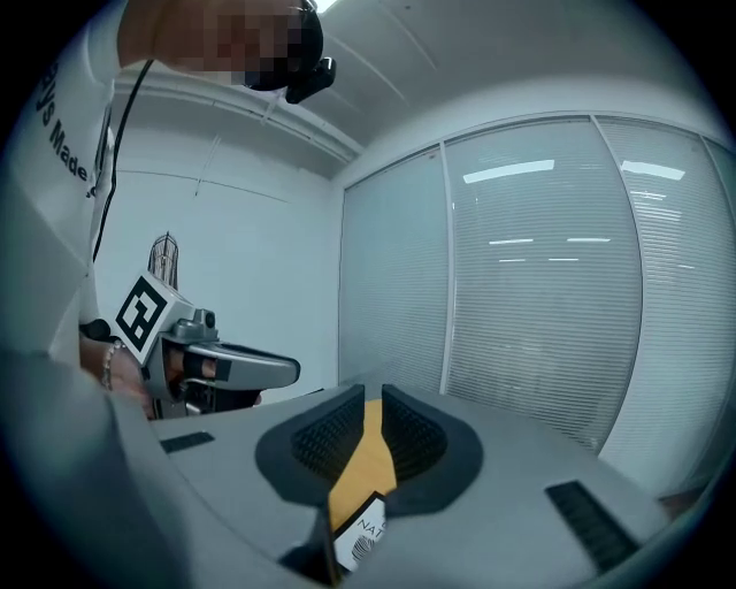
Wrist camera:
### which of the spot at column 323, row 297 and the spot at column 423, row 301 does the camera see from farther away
spot at column 323, row 297

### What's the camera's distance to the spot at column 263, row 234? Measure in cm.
137.9

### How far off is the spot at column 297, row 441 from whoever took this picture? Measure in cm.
4.7

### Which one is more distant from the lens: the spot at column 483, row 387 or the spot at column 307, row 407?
spot at column 483, row 387

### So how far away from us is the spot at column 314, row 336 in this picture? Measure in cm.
169.8

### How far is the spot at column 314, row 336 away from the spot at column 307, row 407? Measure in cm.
175.9

